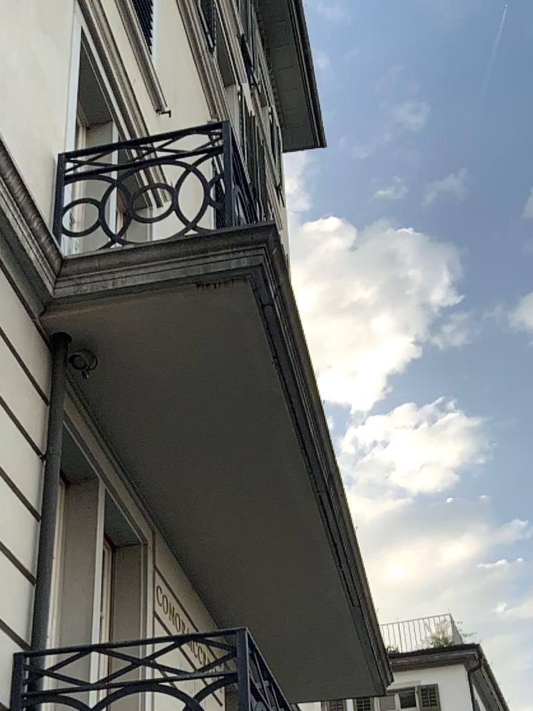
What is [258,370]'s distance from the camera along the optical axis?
5.00 m

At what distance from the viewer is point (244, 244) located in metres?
4.55

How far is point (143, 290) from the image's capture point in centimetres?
453

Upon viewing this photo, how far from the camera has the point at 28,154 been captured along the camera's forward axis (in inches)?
196

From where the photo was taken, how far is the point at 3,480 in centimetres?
403
